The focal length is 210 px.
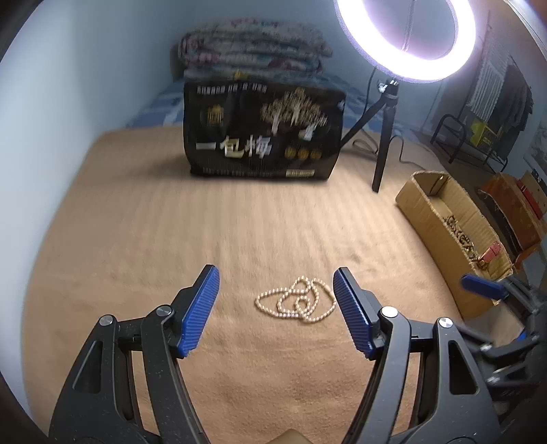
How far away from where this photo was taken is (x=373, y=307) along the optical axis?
73 mm

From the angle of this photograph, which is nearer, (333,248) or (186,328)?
(186,328)

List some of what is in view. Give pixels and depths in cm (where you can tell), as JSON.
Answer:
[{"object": "tan blanket", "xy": [171, 222], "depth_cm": 25.8}, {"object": "black printed package", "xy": [263, 136], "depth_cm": 29.5}, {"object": "cream bead necklace", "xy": [297, 302]}, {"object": "ring light", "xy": [405, 38]}, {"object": "black tripod", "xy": [384, 136], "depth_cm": 31.9}]

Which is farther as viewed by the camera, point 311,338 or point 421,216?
point 421,216

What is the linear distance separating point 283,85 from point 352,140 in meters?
0.293

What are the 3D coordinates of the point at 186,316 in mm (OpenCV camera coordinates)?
(-36, 42, 75)

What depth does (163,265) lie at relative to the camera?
8.53 inches

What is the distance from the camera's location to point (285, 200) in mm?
309

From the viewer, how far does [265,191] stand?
12.49 inches

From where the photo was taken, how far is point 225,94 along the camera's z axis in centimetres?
25.1

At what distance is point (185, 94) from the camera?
9.49 inches

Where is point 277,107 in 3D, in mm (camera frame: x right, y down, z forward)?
(5, -153, 271)

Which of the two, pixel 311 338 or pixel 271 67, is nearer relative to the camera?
pixel 311 338

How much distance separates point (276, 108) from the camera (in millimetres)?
271

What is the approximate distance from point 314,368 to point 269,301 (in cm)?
8.7

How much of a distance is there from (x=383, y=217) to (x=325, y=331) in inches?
8.23

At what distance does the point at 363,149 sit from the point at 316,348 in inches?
17.20

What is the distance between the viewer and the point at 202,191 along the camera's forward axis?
0.301m
